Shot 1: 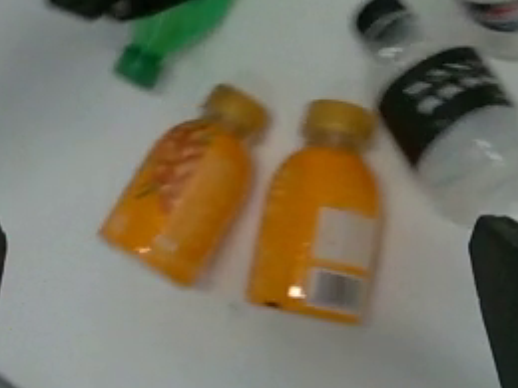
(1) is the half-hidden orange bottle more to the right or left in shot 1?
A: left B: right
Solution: A: left
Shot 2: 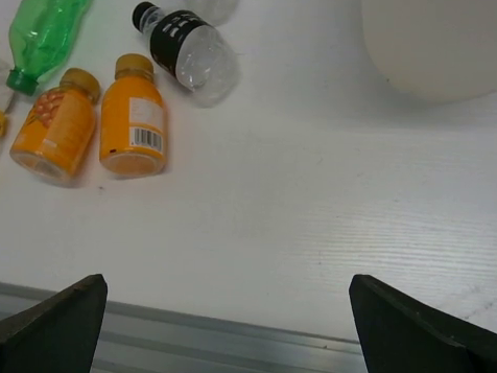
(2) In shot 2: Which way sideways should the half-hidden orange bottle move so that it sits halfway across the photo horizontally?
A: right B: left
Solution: A: right
